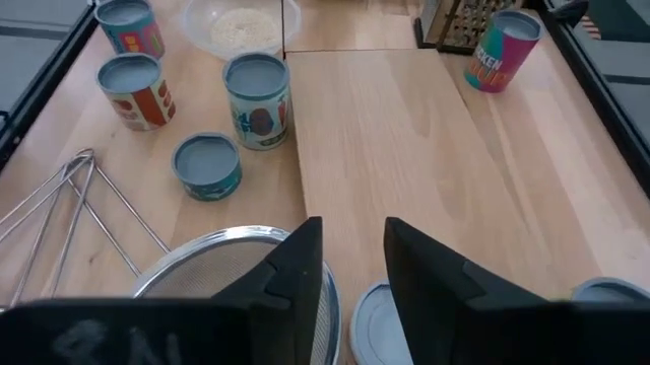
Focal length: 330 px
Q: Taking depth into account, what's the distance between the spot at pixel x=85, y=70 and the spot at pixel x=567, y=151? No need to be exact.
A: approx. 62 centimeters
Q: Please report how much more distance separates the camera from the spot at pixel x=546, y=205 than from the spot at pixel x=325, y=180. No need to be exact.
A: approx. 5 centimeters
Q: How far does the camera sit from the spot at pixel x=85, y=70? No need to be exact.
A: approx. 43 centimeters
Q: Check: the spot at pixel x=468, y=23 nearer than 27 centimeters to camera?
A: nope
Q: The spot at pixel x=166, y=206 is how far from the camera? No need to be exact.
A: approx. 33 centimeters
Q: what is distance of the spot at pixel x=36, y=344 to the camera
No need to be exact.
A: approx. 4 centimeters
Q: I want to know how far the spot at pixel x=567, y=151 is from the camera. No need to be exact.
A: approx. 41 centimeters
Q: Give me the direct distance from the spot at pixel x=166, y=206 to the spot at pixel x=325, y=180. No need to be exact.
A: approx. 16 centimeters
